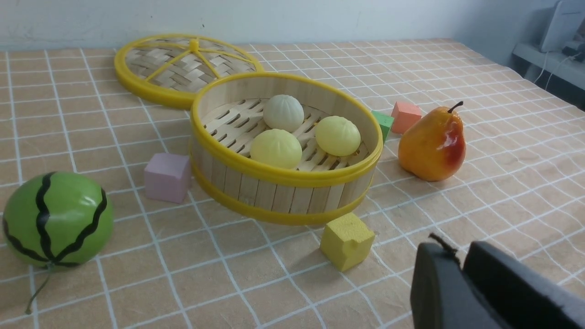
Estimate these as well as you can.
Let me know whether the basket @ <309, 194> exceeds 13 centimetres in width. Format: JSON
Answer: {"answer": true}
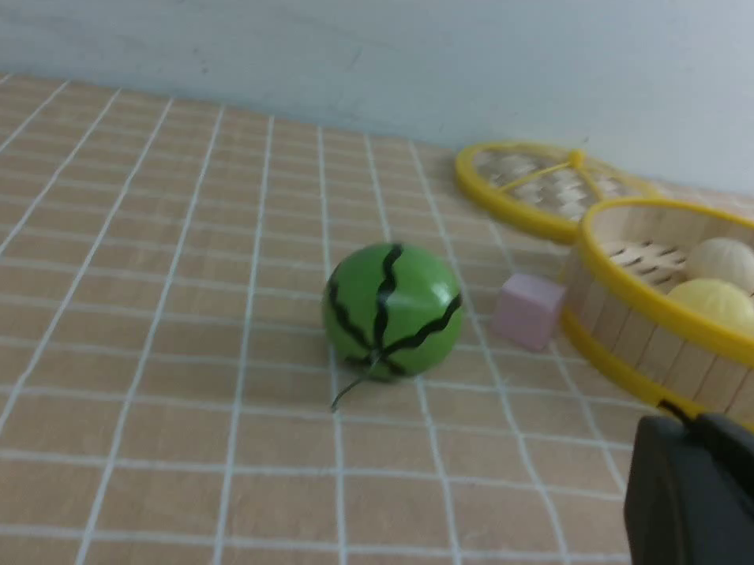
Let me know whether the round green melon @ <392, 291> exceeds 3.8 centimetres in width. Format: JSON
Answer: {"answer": true}
